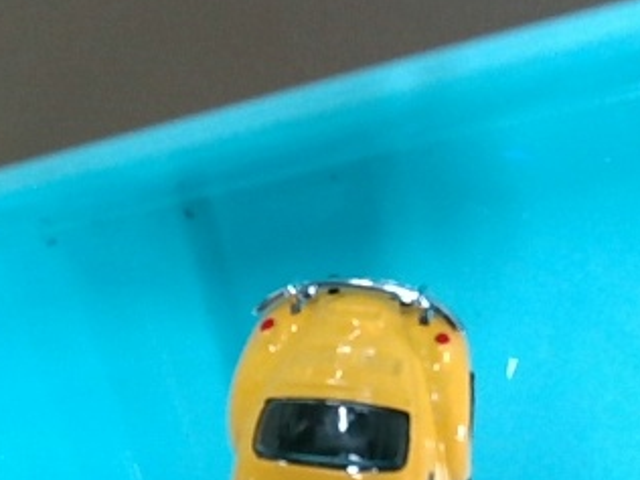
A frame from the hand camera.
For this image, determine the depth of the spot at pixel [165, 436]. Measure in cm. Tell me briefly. 26.1 cm.
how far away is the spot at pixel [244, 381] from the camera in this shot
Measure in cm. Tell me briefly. The depth is 14.2 cm.
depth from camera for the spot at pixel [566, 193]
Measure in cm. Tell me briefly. Its depth is about 21.8 cm.
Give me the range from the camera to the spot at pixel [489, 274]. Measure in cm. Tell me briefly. Maybe 22.7 cm.
